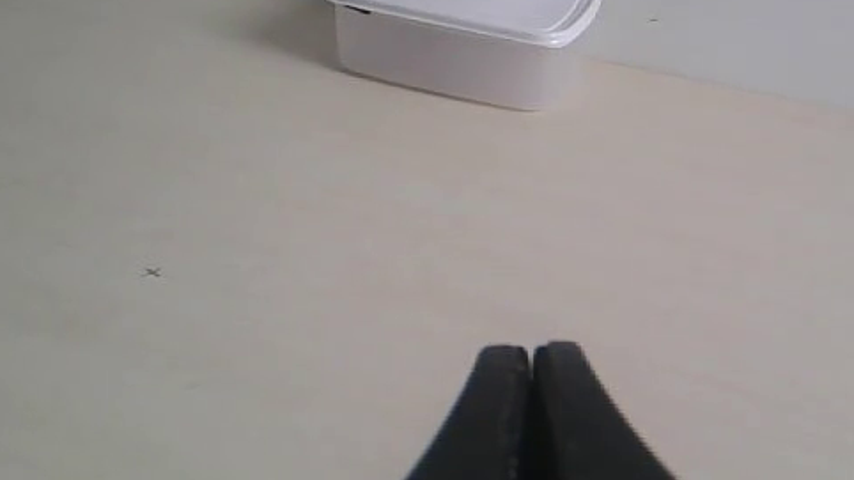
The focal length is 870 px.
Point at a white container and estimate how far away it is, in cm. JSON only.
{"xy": [442, 23], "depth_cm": 60.7}
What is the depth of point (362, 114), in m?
0.604
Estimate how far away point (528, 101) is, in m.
0.622
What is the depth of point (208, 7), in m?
0.737
